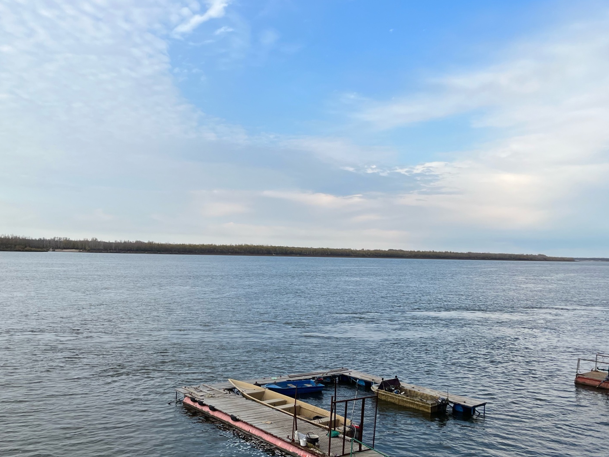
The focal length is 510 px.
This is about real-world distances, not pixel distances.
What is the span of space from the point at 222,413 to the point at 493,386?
19072mm

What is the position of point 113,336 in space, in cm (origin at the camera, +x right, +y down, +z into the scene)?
(-1835, 1051, 4867)

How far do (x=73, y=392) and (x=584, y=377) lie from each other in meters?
33.5

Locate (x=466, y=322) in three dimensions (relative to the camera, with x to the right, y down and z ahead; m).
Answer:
(21.05, 12.40, 66.21)

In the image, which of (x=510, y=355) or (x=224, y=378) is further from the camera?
(x=510, y=355)

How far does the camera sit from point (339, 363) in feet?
134

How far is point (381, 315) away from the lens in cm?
7091

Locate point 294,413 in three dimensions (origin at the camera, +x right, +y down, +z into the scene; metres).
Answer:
(-0.46, 8.72, 23.53)

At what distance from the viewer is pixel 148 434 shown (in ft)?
76.5

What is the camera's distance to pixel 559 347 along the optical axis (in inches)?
1973

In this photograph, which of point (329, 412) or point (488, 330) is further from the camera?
point (488, 330)

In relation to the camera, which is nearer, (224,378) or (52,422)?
(52,422)

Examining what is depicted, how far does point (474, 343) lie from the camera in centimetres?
5082

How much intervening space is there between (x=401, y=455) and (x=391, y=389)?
8.78 metres

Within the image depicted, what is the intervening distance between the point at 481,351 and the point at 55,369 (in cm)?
3564

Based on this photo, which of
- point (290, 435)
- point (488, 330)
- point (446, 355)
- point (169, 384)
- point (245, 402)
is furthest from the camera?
point (488, 330)

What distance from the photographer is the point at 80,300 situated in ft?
257

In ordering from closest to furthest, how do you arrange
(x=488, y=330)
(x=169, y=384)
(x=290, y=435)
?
(x=290, y=435), (x=169, y=384), (x=488, y=330)

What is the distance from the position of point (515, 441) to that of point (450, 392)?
28.8 feet

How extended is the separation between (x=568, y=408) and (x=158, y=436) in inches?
912

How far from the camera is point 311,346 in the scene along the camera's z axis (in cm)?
4733

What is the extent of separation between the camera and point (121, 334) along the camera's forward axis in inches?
1975

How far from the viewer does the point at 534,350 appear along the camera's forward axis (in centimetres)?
4800
